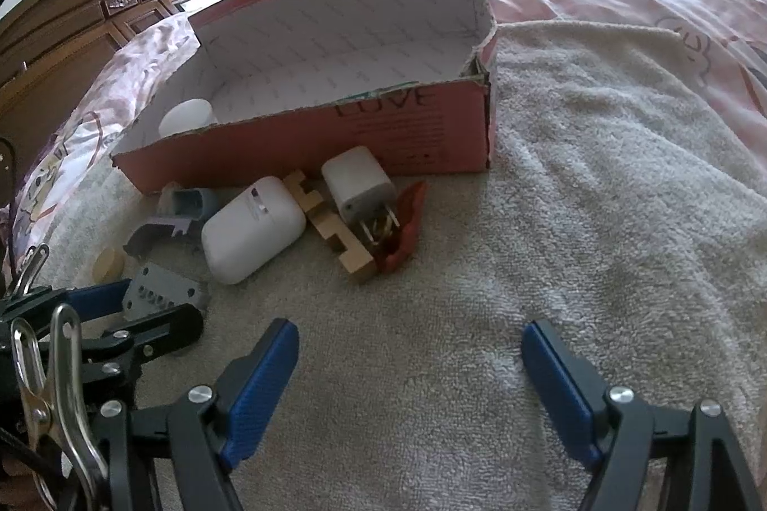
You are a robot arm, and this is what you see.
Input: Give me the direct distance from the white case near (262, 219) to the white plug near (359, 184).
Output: 4.9 centimeters
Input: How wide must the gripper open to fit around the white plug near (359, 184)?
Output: 2.4 centimeters
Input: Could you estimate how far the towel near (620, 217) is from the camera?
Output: 12.7 centimeters
